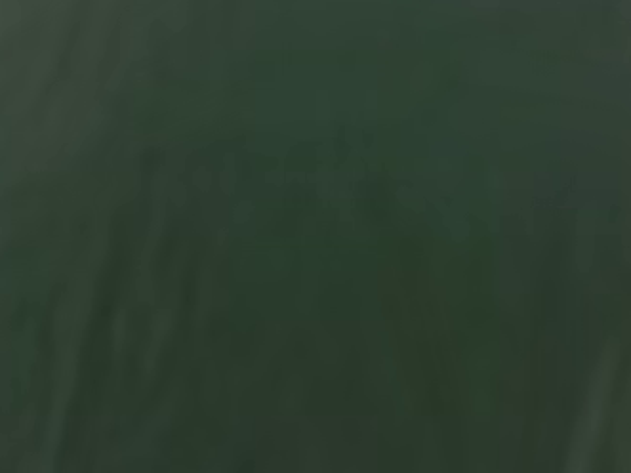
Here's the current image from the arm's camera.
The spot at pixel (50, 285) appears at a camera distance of 484 mm.
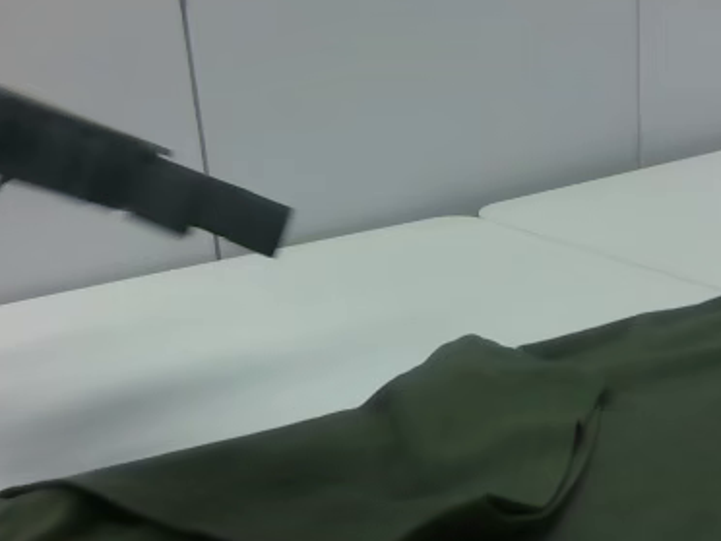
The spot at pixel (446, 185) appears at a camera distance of 949 mm.
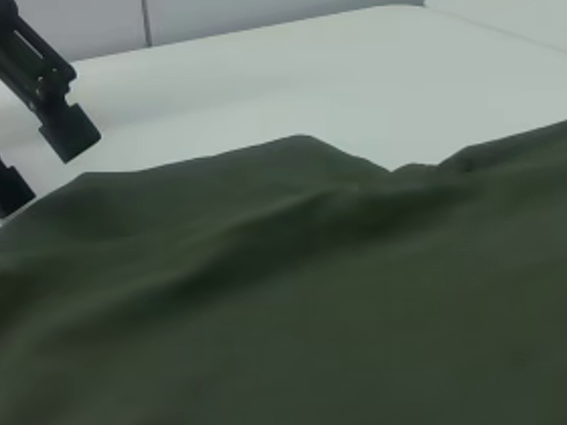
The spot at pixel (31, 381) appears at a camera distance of 406 mm.
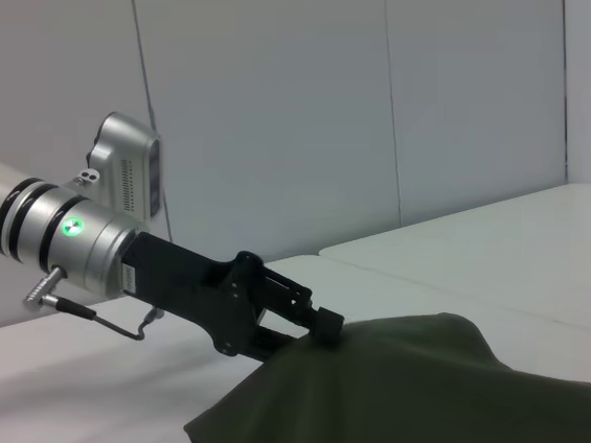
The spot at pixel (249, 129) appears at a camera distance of 877 mm.
